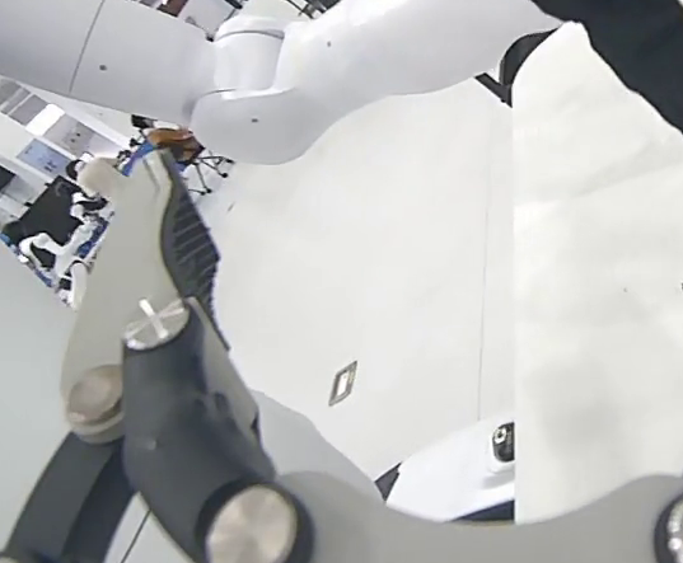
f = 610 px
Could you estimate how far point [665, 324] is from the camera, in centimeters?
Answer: Looks like 33.6 centimeters.
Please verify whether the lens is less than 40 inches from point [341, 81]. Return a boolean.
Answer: true
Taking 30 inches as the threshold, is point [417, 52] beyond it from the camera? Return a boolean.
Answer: false
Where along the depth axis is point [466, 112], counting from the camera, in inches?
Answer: Roughly 100.1 inches from the viewpoint.
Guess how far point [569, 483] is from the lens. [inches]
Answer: About 14.0 inches from the camera.
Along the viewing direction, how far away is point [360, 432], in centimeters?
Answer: 188.4 centimeters.
